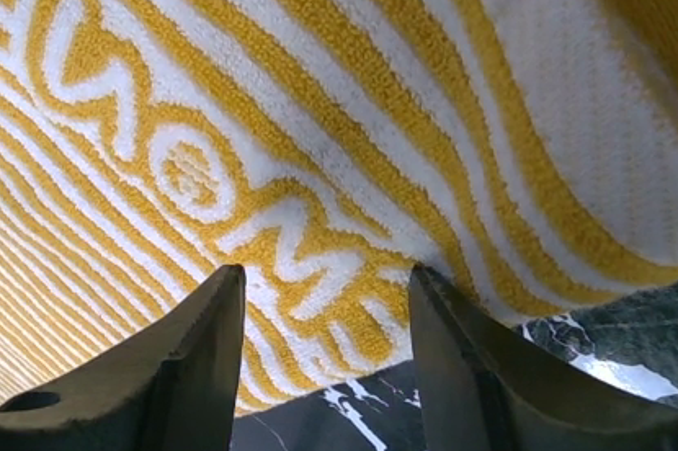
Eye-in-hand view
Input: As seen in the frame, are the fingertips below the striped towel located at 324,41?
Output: Yes
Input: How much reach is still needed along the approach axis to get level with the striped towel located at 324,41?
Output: About 0.6 inches
